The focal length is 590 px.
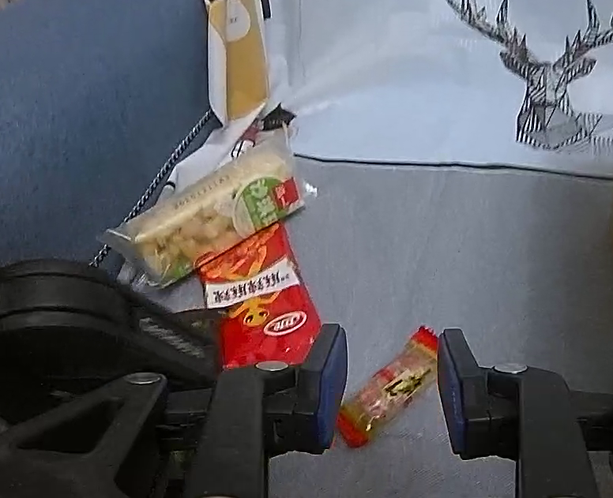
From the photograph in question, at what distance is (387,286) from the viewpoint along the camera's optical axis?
1.074 ft

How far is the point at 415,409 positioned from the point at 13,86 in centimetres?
27.8

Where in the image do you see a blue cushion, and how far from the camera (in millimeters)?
[83, 84], 338 millimeters

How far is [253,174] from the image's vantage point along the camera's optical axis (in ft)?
1.168

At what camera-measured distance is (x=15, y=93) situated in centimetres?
29.9

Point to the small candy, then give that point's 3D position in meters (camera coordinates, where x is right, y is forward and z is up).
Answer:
[391,384], at (0.038, 0.266, -0.063)

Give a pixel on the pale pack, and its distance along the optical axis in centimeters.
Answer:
(209, 219), 35.0 centimeters

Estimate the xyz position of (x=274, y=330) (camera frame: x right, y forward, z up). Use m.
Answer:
(-0.017, 0.305, -0.042)

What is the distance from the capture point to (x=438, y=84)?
1.560 ft

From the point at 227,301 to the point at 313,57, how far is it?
288mm

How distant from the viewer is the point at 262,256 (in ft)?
1.164

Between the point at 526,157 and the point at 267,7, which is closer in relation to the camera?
the point at 526,157

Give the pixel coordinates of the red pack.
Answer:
[261,297]

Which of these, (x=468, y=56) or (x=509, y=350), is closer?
(x=509, y=350)

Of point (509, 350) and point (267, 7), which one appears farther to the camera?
point (267, 7)

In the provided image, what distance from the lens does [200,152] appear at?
45.0cm

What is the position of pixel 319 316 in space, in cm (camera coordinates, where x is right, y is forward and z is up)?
(0.6, 30.6, -3.5)

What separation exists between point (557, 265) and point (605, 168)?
0.102 meters

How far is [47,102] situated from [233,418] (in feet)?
0.953

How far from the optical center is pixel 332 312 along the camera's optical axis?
321mm

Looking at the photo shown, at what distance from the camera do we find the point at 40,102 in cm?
30.9
